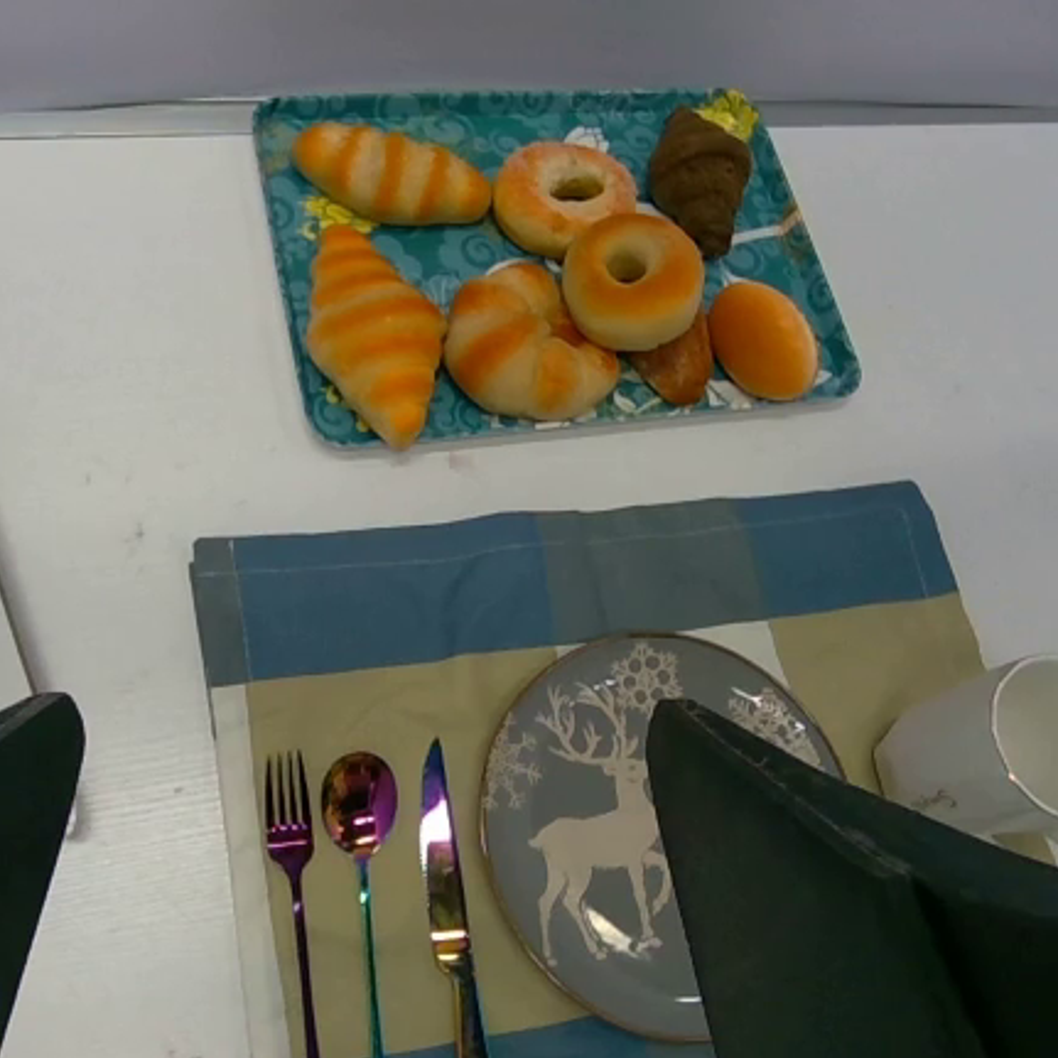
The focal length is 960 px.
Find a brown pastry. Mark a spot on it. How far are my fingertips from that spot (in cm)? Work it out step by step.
Where the fingertips would meet: at (364, 713), depth ≈ 14.9 cm
Brown pastry: at (698, 165), depth ≈ 63.4 cm
Forward = object depth - fingertip depth = 63.4 - 14.9 = 48.5 cm
Right of the fingertips ≈ 20.4 cm
Down from the fingertips ≈ -30.9 cm
Total distance = sqrt(forward^2 + right^2 + down^2) = sqrt(48.5^2 + 20.4^2 + (-30.9)^2) = 61.0 cm
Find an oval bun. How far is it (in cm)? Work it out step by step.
Location: (767, 337)
Edges: (734, 282), (792, 399)
Size in pixels = sqrt((792 - 734)^2 + (399 - 282)^2) = 131 px
Real size ≈ 8.3 cm
Depth = focal length * real size / size in pixels = 960 * 8.3 / 131 = 60.8 cm
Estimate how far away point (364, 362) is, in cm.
54.3
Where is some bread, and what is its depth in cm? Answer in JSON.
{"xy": [632, 278], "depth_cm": 57.9}
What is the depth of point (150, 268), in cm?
59.4
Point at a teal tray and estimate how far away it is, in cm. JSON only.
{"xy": [484, 123], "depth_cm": 66.9}
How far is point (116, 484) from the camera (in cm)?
54.3
